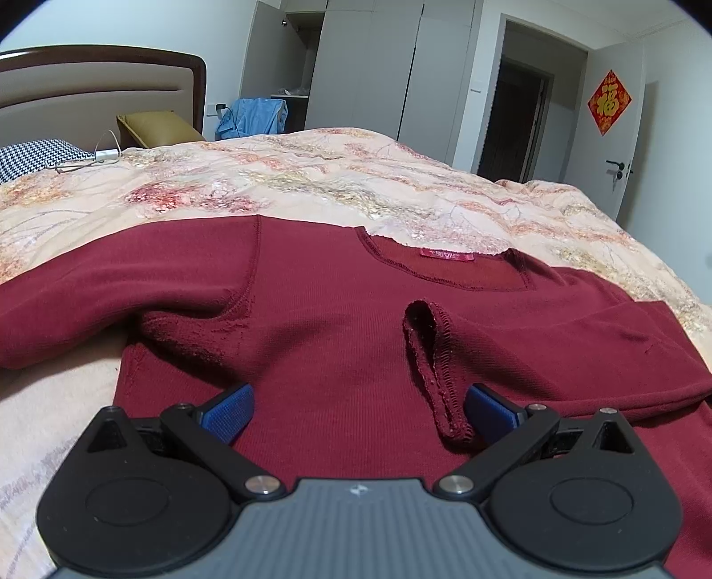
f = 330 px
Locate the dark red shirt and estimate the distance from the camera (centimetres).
311,320, 16.2 cm
